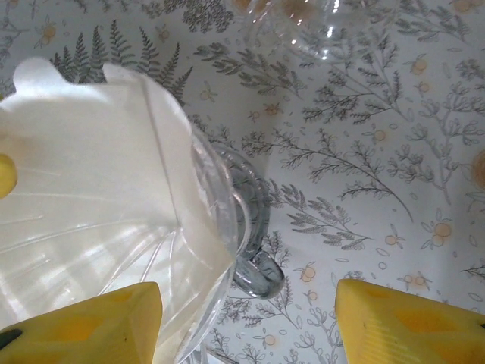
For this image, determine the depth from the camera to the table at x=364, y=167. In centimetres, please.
25.4 cm
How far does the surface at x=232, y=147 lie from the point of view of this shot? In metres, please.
0.271 m
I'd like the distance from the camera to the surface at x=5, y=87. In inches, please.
12.0 in
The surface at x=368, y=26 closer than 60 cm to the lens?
yes
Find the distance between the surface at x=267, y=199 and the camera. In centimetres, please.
26.5 cm
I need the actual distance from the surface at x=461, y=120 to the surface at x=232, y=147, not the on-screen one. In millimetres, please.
195 mm
